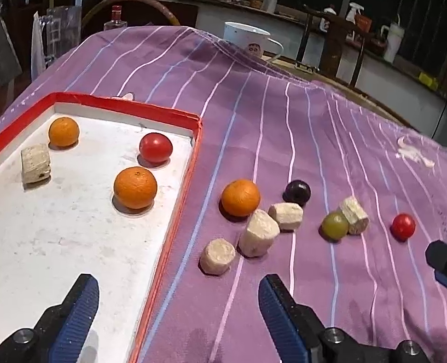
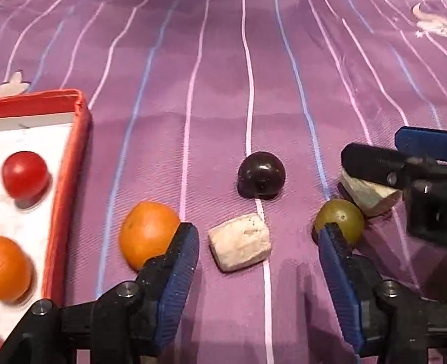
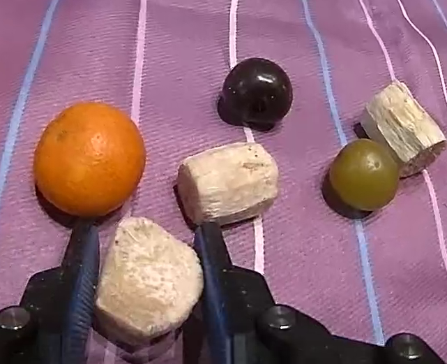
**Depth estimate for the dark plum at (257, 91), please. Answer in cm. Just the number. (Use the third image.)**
16

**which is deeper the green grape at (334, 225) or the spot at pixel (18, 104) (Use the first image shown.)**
spot at pixel (18, 104)

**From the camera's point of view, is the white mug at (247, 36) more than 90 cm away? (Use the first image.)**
nope

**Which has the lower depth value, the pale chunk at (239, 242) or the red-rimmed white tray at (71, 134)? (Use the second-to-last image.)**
pale chunk

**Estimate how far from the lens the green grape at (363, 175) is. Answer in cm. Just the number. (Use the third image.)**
15

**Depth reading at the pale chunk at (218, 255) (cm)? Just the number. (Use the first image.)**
20

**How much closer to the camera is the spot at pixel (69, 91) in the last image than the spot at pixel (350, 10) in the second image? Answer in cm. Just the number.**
19

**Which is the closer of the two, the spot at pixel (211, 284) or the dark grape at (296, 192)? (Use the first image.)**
spot at pixel (211, 284)

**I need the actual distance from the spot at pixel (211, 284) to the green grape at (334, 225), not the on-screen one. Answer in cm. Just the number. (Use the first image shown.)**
14

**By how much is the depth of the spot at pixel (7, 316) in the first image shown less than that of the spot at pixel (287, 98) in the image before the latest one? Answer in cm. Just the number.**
10

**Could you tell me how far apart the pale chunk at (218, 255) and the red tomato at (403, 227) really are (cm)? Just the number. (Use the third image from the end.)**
24

